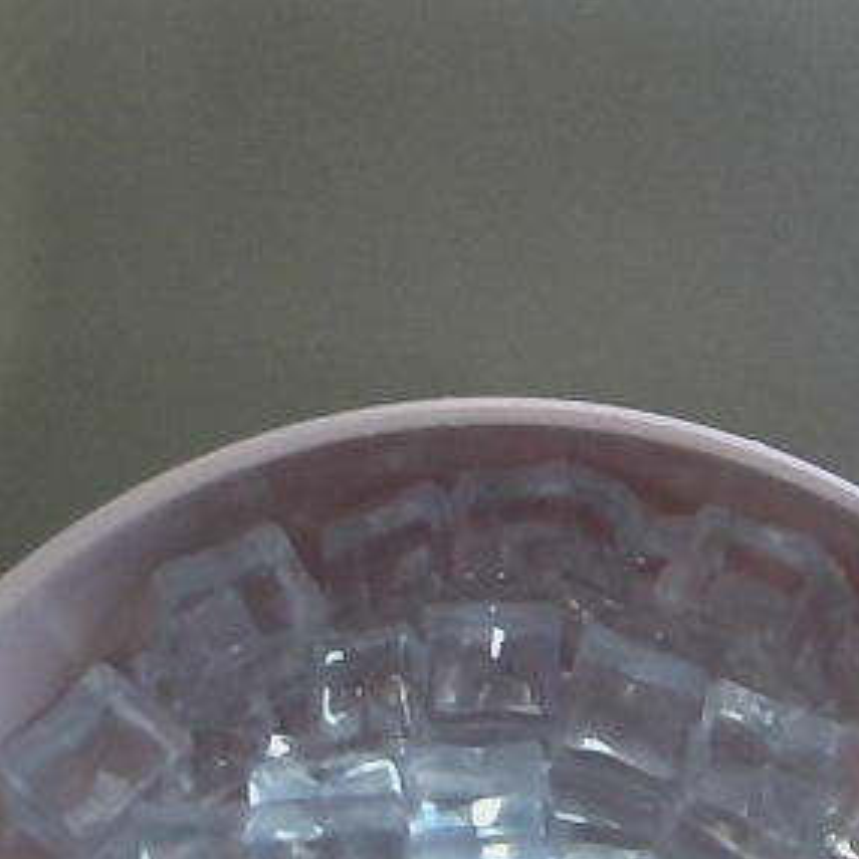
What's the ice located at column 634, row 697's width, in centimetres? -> About 2.0 centimetres across.
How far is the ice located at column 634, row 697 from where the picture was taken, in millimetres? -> I'd say 224 millimetres.
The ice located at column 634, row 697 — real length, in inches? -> Maybe 1.2 inches.
